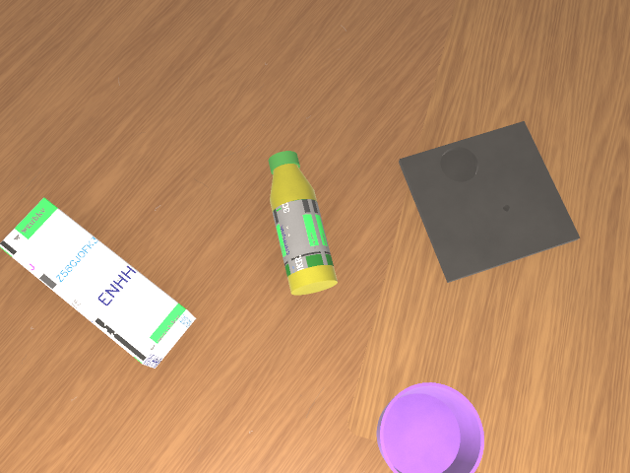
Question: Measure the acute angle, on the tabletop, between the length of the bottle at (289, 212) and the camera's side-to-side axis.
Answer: 77°

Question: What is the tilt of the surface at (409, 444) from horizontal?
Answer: 0°

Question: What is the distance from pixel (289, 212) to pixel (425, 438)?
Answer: 0.241 meters

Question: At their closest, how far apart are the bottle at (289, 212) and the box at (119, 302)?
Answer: 0.094 meters

